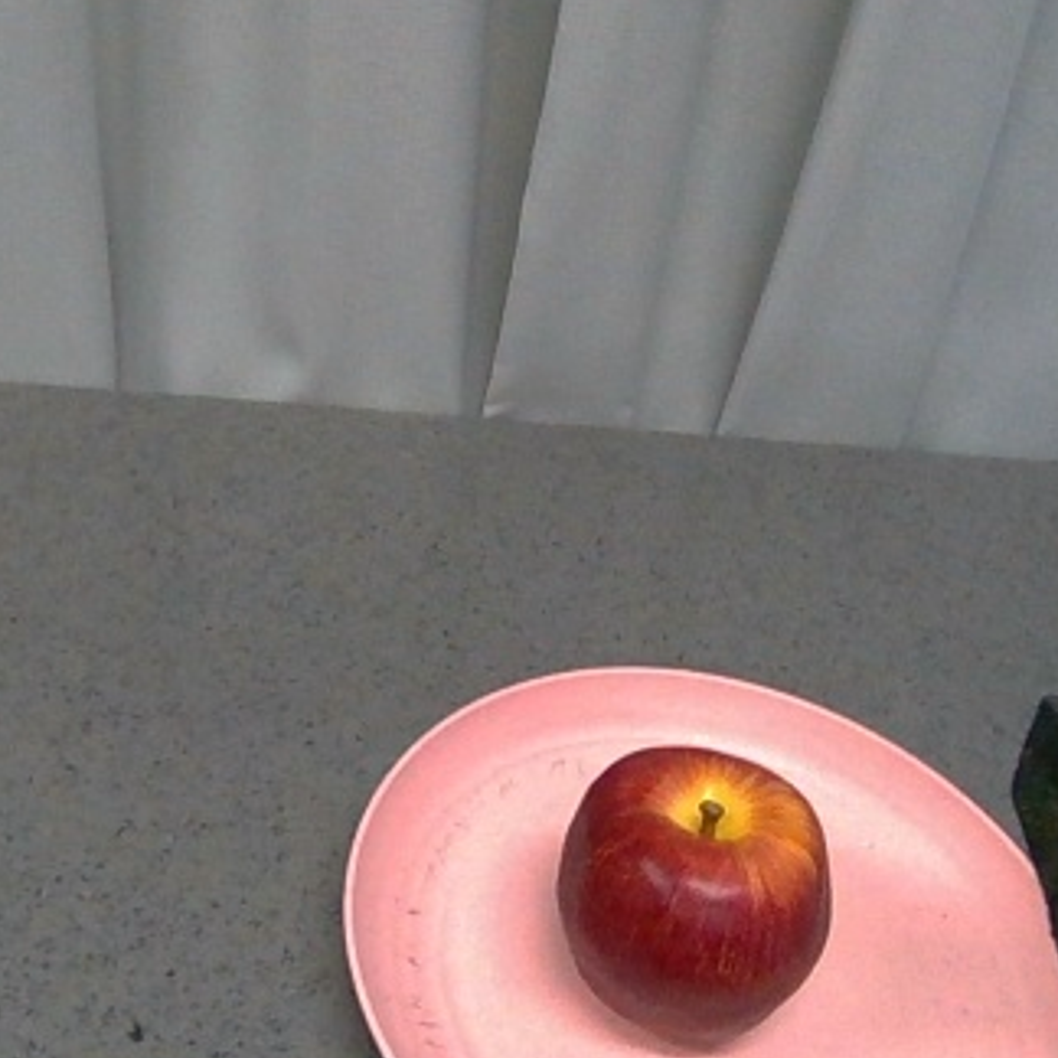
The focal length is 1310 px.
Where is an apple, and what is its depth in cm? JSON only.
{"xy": [693, 857], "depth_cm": 35.7}
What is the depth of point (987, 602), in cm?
59.4
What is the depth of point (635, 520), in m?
0.63
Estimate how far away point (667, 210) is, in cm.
64.5
